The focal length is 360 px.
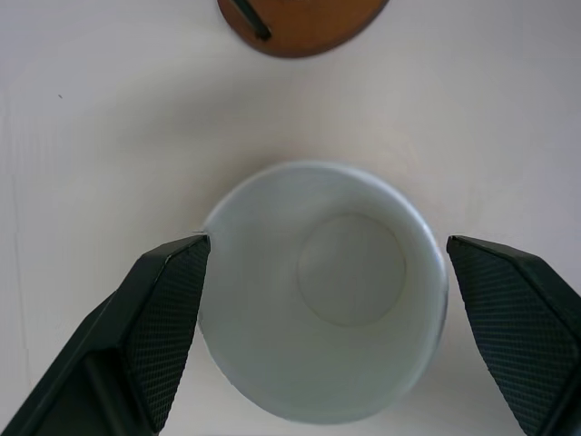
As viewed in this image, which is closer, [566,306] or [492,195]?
[566,306]

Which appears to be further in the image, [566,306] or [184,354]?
[184,354]

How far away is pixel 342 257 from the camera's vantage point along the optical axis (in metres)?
0.172

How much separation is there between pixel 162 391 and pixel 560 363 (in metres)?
0.073

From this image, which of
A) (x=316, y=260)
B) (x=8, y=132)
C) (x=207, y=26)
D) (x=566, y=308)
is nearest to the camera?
(x=566, y=308)

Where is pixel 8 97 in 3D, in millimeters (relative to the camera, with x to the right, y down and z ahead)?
(-225, -98, 282)

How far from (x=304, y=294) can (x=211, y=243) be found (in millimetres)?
79

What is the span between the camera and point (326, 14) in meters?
0.189

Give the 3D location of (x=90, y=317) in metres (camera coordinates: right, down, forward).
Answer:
(-0.035, 0.017, 0.062)

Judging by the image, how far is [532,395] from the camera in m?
0.068

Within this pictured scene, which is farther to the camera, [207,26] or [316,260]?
[207,26]

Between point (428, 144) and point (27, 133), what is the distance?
0.959 feet

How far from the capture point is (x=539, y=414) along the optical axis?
0.218 ft

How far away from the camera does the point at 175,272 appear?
0.077 meters

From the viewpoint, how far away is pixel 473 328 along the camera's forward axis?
0.089m

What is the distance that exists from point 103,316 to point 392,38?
0.193 metres

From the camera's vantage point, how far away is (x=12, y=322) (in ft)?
0.926

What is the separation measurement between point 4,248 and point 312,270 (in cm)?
26.5

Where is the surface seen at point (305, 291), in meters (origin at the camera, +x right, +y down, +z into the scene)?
(0.007, 0.035, 0.173)

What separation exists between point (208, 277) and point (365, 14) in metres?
0.159

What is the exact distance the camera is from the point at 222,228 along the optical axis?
0.351ft

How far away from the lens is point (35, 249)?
273 mm

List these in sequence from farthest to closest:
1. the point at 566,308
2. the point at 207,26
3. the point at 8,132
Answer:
1. the point at 8,132
2. the point at 207,26
3. the point at 566,308
